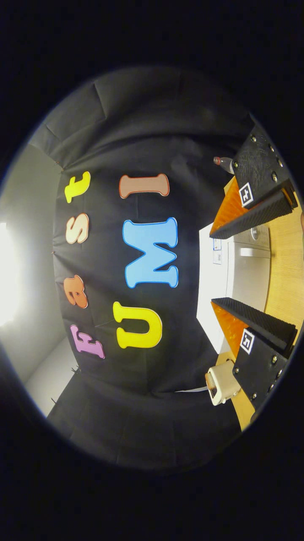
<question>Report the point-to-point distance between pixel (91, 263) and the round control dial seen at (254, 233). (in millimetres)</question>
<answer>About 853 millimeters.</answer>
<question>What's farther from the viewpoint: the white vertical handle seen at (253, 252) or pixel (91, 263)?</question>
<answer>Pixel (91, 263).</answer>
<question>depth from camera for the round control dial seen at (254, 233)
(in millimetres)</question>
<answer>About 271 millimeters.</answer>
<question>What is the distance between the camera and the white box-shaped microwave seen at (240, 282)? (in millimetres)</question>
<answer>About 300 millimeters.</answer>
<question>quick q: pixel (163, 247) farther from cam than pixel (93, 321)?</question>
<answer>No.</answer>
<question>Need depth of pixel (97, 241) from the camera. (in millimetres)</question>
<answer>About 689 millimeters.</answer>
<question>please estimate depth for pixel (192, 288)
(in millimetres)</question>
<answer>About 670 millimeters.</answer>
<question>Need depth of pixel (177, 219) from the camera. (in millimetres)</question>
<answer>About 639 millimeters.</answer>
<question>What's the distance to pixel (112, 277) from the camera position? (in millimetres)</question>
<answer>About 700 millimeters.</answer>
